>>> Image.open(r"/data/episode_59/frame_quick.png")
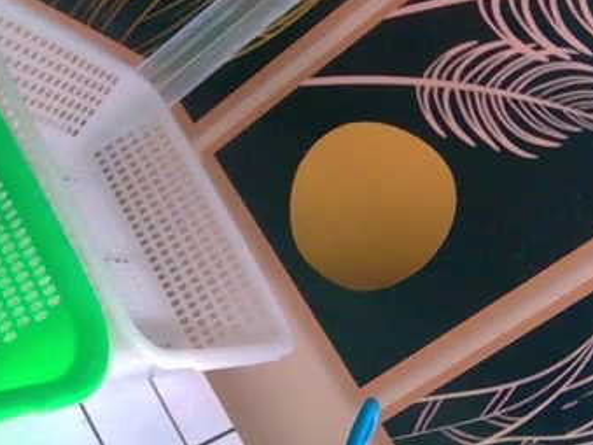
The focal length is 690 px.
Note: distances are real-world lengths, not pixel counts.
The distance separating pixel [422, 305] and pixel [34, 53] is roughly 437 millimeters.
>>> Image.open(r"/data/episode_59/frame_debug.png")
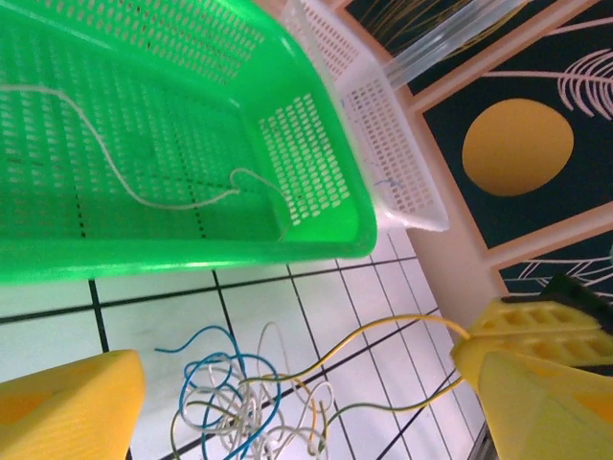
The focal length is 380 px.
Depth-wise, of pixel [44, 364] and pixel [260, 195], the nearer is pixel [44, 364].
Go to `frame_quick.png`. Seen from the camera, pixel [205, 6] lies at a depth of 760 millimeters.
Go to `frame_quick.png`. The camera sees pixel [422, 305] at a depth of 702 millimeters.
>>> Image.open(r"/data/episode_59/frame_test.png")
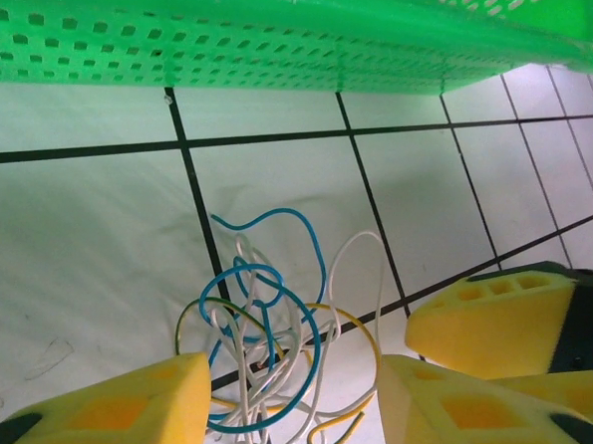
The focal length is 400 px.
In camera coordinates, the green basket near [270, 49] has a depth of 142 millimeters.
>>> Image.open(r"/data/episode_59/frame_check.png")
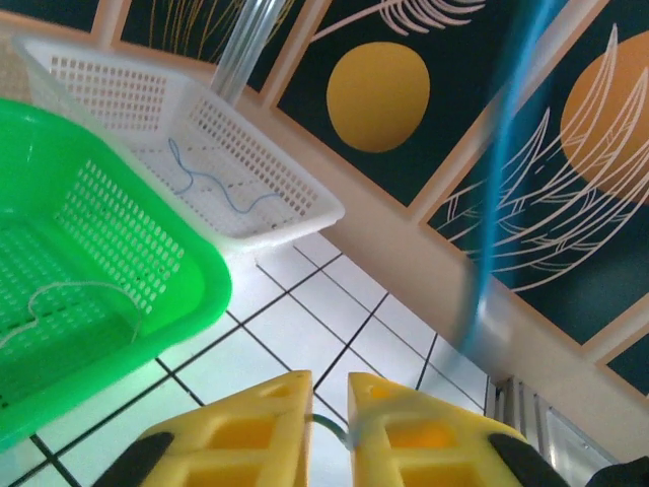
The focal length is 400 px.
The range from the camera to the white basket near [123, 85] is 530 millimeters.
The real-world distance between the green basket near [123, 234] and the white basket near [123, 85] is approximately 288 millimeters.
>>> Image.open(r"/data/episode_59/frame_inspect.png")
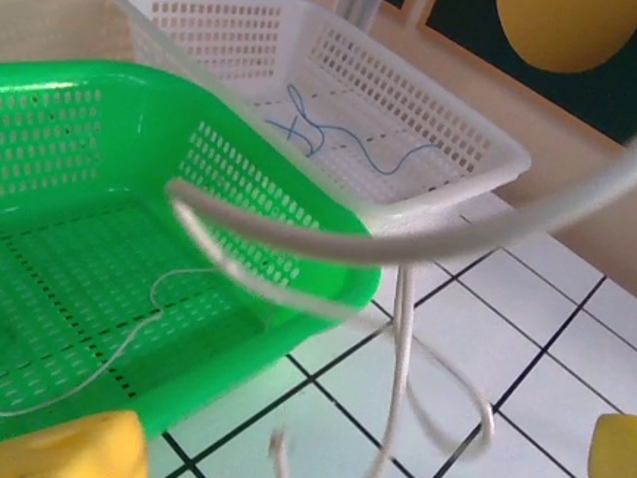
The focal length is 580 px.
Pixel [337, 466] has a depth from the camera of 346 millimeters.
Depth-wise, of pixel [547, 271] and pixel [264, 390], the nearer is pixel [264, 390].
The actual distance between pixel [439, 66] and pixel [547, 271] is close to 324 millimeters.
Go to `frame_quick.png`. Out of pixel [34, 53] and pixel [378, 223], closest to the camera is pixel [34, 53].
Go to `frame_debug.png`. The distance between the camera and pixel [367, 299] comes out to 502 millimeters.
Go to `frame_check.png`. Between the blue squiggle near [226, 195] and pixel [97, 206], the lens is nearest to pixel [97, 206].
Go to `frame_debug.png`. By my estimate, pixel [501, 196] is 700 millimeters from the camera.
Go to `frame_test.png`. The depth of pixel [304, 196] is 199 millimeters.
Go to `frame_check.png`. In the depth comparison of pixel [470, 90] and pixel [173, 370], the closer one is pixel [173, 370].
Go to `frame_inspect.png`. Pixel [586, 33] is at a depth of 636 millimeters.
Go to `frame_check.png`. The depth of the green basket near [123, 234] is 348 millimeters.
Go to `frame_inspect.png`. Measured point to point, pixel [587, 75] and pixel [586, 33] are 47 millimeters apart.
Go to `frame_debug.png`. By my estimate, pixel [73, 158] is 257 millimeters from the camera.
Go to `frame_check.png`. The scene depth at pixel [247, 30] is 704 millimeters.
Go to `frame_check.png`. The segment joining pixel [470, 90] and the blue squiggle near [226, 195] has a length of 402 millimeters.
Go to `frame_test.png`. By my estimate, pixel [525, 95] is 363 millimeters from the camera.
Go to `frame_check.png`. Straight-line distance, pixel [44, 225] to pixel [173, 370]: 184 millimeters.
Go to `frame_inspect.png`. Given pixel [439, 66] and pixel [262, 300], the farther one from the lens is pixel [439, 66].
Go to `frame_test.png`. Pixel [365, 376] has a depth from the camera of 191 millimeters.
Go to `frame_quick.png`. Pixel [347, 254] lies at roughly 733 millimeters from the camera.
